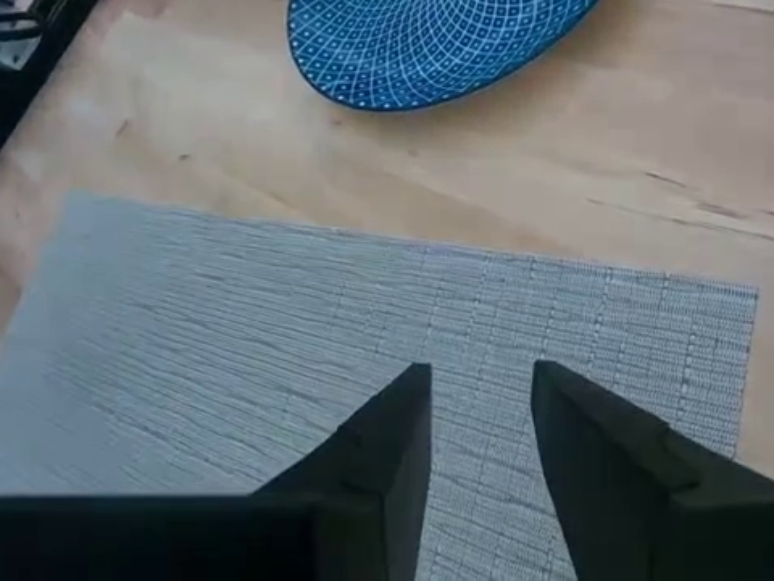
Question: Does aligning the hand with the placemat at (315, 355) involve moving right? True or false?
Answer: false

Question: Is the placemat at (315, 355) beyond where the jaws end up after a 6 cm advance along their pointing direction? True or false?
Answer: true

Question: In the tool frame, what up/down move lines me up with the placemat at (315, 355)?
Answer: down 6.9 cm

